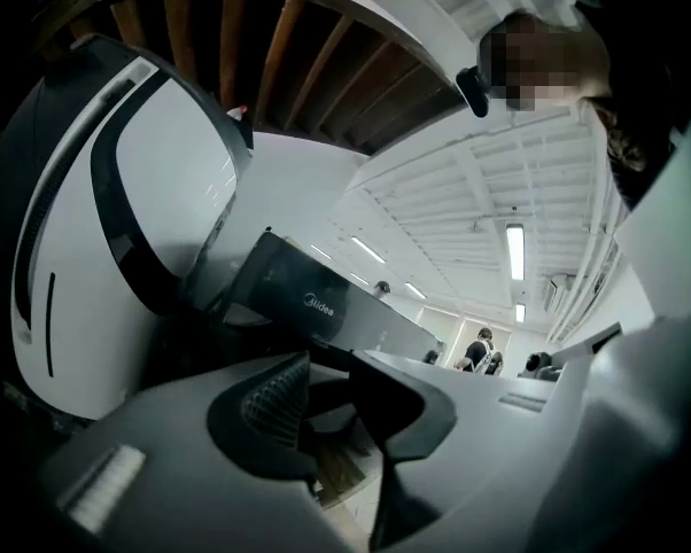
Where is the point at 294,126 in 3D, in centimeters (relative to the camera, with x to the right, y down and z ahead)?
(-49.3, -149.4, 134.5)

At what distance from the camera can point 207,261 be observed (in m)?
1.28

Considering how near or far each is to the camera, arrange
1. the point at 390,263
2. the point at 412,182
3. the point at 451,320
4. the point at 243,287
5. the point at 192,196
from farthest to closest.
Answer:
the point at 451,320
the point at 390,263
the point at 412,182
the point at 192,196
the point at 243,287

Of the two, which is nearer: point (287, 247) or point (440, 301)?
point (287, 247)

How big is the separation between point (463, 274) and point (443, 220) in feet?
6.90

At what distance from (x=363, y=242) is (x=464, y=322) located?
194.11 inches

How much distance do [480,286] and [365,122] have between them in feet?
15.29

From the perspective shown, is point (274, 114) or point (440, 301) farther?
point (440, 301)

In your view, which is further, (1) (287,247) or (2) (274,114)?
(2) (274,114)

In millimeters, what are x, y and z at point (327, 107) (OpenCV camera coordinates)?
(-128, -1391, 1064)

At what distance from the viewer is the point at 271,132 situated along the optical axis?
1.26 m

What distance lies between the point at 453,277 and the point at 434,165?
347.2 centimetres

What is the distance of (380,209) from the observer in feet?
10.15

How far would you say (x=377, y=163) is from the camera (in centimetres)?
182.8

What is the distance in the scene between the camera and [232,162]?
1.001 feet

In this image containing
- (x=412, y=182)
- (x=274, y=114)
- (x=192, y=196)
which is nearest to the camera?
(x=192, y=196)

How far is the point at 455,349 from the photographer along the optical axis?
18.351 ft

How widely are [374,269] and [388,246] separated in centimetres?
204.6

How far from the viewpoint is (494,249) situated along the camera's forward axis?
235.0 cm

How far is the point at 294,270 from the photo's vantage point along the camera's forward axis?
20.3cm

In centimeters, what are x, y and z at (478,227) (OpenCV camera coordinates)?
(180.9, -64.4, 200.5)

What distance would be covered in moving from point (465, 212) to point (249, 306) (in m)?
2.93

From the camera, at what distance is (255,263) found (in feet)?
0.60
